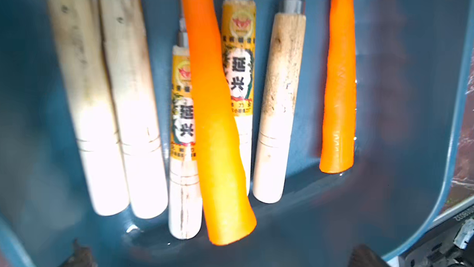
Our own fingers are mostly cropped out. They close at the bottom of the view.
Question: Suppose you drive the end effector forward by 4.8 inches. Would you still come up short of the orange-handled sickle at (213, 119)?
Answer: No.

